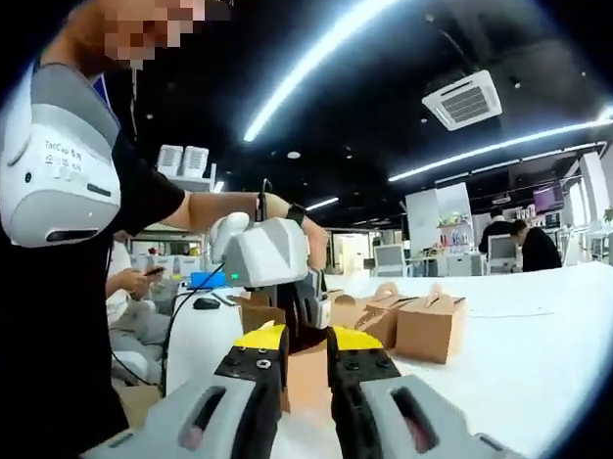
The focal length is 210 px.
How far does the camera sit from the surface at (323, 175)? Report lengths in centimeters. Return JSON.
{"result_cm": 423.5}
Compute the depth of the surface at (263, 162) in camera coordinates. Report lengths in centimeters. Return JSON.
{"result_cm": 368.8}
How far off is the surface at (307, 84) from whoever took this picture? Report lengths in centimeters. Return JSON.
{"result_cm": 191.2}
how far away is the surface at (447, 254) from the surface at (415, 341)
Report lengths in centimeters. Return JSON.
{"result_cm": 317.4}
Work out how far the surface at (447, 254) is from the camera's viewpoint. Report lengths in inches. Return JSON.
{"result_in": 105.2}
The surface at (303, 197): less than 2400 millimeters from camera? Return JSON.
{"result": false}
